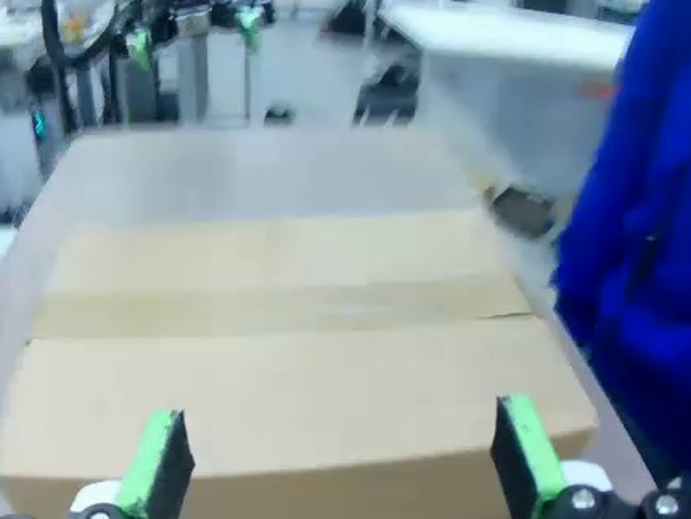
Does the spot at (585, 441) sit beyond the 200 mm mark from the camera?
Yes.
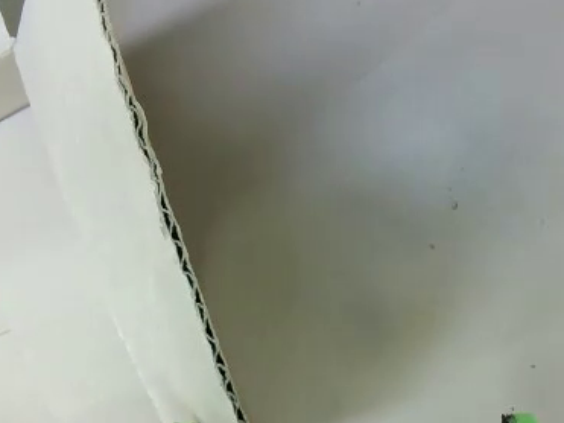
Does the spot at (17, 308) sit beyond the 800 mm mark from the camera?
No.
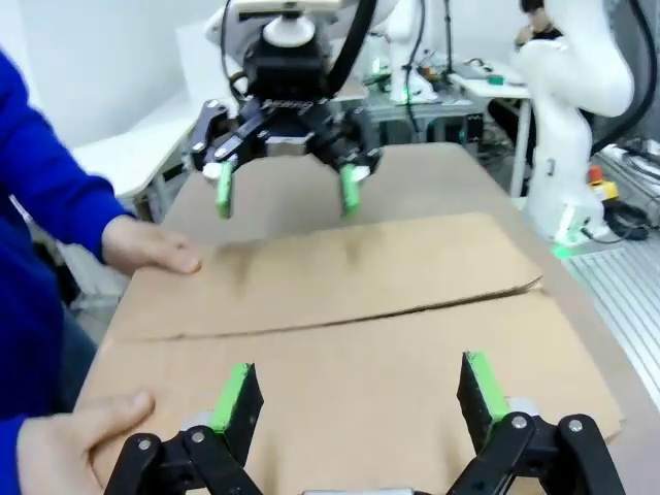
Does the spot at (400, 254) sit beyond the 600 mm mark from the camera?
No.
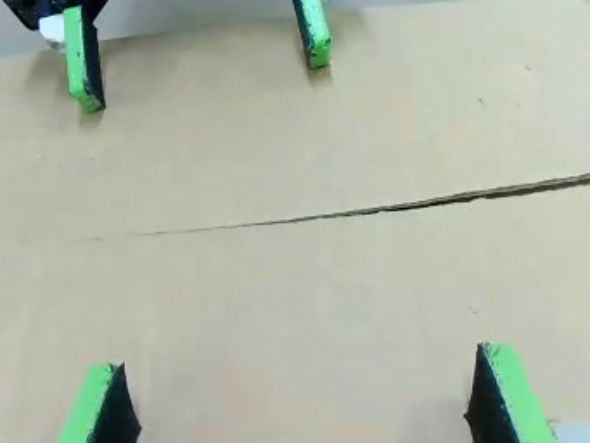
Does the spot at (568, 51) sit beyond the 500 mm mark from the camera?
No.
